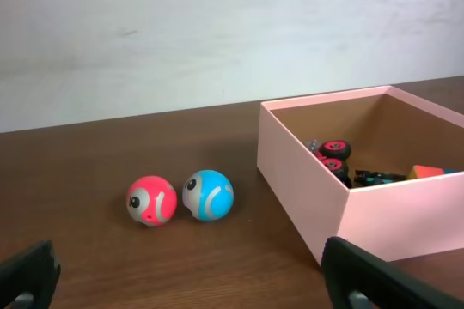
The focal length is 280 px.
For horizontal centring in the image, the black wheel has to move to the left.
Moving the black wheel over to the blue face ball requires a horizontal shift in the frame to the left.
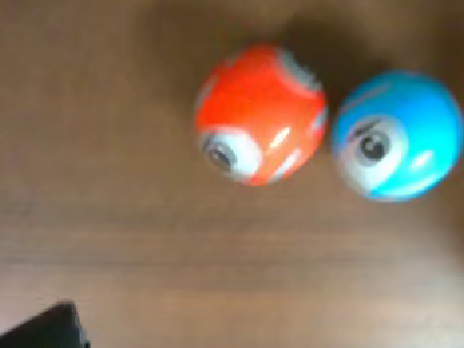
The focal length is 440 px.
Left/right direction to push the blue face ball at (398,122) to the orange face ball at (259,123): left.
